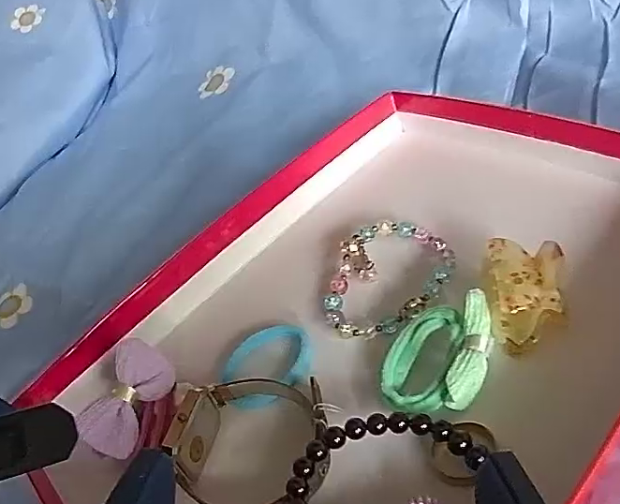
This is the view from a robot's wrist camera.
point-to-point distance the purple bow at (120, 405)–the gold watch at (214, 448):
4 cm.
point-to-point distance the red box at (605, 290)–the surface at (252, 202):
18 cm.
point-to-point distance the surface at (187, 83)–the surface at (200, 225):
30 cm.
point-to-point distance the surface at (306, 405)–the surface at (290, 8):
44 cm.
